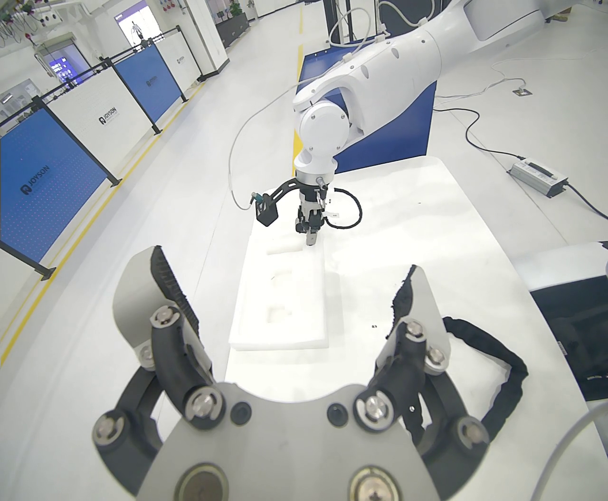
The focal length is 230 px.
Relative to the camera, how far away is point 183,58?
454.8cm

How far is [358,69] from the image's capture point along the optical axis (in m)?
0.30

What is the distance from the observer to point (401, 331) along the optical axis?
83mm

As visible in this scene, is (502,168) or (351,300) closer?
(351,300)

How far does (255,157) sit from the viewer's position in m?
2.31

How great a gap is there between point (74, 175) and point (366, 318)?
143.84 inches

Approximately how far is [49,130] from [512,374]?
4.03 metres

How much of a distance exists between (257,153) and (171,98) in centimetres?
330.1

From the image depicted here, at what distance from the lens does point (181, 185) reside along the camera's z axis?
7.860 ft

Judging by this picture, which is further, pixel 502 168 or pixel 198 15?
pixel 198 15

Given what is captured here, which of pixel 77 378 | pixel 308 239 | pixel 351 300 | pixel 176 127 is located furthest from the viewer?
pixel 176 127

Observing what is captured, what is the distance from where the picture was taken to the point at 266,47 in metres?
5.06

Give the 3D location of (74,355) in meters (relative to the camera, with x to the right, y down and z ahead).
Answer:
(-1.437, 0.669, 1.403)

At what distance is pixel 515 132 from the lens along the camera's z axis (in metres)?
1.52

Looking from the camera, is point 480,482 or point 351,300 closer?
point 480,482

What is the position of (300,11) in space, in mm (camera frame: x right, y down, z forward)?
(263, -6487, 5623)

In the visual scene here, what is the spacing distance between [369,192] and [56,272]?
9.734 ft

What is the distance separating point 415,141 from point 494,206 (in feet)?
2.92

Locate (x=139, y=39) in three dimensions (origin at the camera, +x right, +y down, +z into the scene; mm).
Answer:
(-3051, -4334, 4158)

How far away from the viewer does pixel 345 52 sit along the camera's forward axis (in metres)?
0.96

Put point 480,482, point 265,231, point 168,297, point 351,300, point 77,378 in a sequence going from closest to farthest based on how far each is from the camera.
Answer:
point 168,297, point 480,482, point 351,300, point 265,231, point 77,378

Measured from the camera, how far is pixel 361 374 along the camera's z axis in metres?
0.40

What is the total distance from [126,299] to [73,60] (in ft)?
18.55
